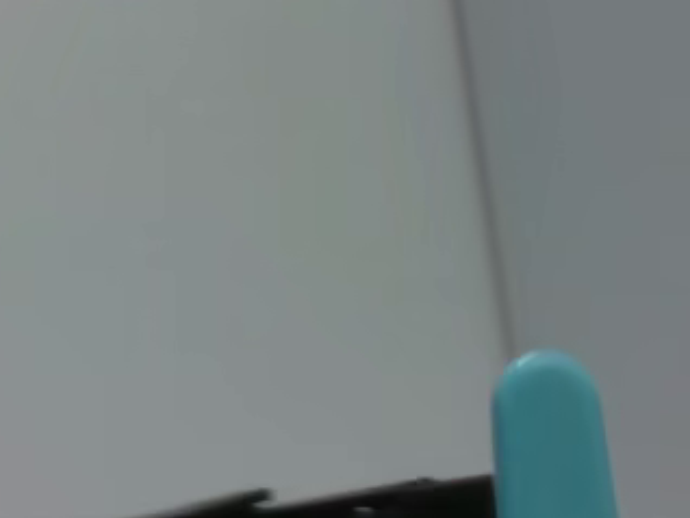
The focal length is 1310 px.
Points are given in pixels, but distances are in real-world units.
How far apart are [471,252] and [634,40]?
0.206 meters

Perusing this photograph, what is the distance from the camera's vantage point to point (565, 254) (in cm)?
78.1

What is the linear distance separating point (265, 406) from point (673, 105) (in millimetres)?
308

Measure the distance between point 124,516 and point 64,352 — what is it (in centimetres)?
10.8

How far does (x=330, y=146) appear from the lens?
32.23 inches

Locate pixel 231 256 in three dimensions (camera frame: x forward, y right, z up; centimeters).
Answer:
(80.3, -7.0, 0.1)

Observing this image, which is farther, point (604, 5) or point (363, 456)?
point (363, 456)

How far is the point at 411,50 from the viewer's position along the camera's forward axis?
0.831 m

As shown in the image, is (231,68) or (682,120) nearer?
(682,120)

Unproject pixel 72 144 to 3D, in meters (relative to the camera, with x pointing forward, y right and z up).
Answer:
(0.768, -0.161, 0.068)

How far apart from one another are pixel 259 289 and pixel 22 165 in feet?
0.533

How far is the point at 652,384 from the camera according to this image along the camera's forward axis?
28.81 inches

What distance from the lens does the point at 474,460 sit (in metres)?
0.862

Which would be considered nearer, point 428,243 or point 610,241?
point 610,241

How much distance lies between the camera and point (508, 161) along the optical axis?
816 mm

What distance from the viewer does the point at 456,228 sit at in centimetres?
84.8

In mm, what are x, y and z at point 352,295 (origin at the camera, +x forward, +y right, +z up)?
(829, 5, -23)

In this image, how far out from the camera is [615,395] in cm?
76.3

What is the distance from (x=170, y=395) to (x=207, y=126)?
16.5 cm

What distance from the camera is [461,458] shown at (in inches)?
33.79

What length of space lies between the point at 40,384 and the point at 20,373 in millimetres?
13
